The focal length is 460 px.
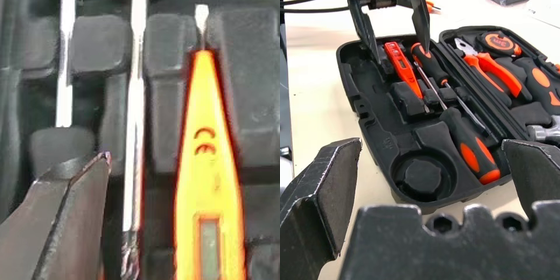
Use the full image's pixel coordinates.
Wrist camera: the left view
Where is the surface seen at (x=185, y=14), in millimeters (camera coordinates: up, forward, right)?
(41, 151, 15)

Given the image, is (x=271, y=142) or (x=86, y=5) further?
(x=86, y=5)

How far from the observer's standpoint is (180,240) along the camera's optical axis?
0.108 metres

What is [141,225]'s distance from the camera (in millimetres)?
126

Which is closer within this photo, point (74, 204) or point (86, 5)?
point (74, 204)

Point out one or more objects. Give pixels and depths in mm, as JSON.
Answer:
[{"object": "orange tester", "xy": [210, 262], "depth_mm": 105}]

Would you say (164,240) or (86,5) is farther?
(86,5)

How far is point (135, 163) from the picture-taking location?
0.126 metres

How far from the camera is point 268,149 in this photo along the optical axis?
4.65 inches

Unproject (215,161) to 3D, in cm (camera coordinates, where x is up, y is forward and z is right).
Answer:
(-0.5, 11.4, 1.9)

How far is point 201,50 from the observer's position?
13.4 cm

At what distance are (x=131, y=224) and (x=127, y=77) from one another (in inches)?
1.66

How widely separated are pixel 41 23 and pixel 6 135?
0.037m

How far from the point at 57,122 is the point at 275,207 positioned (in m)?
0.066

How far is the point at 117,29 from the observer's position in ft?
0.448

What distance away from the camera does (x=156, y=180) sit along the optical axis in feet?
0.421

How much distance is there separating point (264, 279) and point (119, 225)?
0.040m

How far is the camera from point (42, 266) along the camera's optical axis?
0.263 ft
